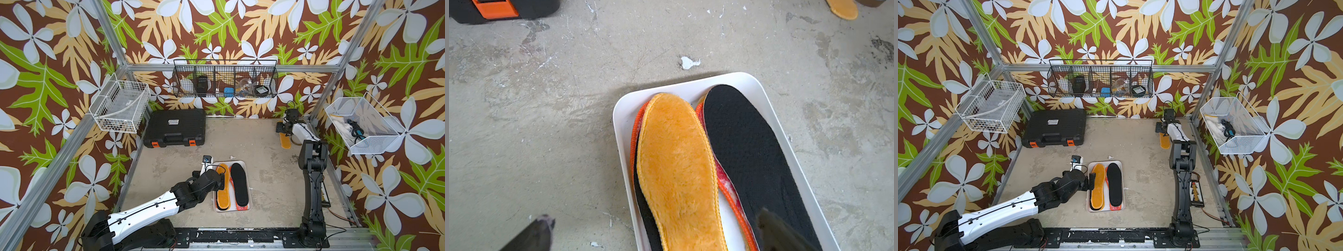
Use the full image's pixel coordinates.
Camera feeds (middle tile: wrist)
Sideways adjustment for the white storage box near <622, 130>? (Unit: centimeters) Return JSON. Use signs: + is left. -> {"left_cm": 4.4}
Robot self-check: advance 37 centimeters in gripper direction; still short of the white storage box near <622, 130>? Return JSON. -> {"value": false}
